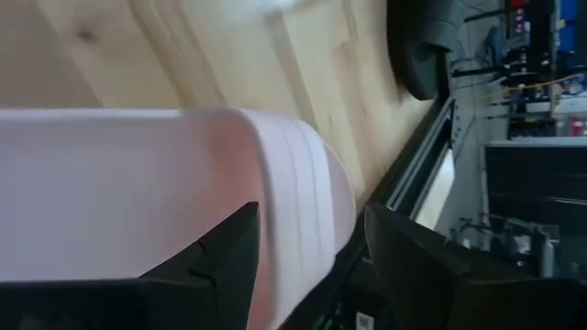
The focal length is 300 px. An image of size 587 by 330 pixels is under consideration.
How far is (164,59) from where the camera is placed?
138 mm

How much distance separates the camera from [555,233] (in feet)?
11.736

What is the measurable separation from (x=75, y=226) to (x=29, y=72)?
58 millimetres

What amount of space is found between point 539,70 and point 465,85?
101.2 centimetres

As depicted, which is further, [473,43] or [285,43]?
[473,43]

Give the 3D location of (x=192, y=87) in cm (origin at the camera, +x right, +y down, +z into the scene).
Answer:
(-4.9, -3.8, 14.9)

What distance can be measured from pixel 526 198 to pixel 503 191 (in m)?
0.266

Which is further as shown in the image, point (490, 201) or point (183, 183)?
point (490, 201)

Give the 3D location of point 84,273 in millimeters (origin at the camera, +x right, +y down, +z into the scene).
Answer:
(-82, 44, 117)

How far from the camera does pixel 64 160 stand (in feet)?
0.368

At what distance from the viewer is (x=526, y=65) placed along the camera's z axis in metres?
2.558

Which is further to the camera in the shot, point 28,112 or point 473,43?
point 473,43

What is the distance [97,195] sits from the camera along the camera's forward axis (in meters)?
0.120

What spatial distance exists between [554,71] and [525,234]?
1980 millimetres

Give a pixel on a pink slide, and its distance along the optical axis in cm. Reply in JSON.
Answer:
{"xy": [166, 202], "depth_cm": 13.7}

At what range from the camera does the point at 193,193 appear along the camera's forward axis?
0.142 m

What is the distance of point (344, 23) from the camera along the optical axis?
9.94 inches

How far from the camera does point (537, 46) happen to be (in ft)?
8.005
